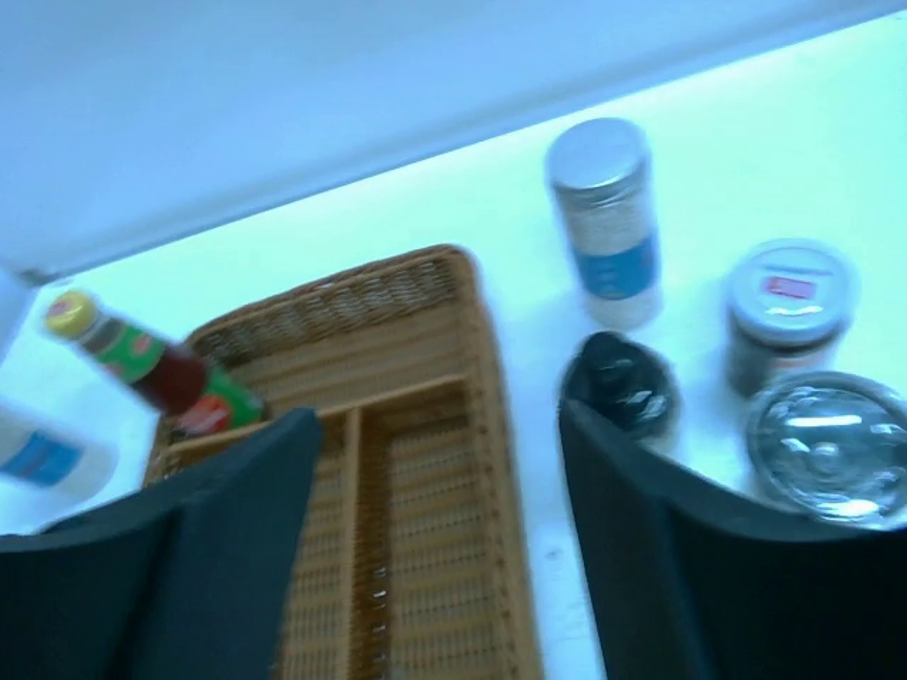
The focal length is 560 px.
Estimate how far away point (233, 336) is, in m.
0.510
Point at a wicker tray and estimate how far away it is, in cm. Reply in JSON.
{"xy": [407, 588], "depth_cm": 36.9}
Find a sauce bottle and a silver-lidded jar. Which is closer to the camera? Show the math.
Sauce bottle: pixel (187, 388), depth: about 41.0 cm
Silver-lidded jar: pixel (600, 163), depth: about 31.1 cm
Comparison: 31.1 < 41.0
Closer to the camera: silver-lidded jar
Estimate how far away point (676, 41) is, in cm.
53.1
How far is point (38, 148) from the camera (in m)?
0.642
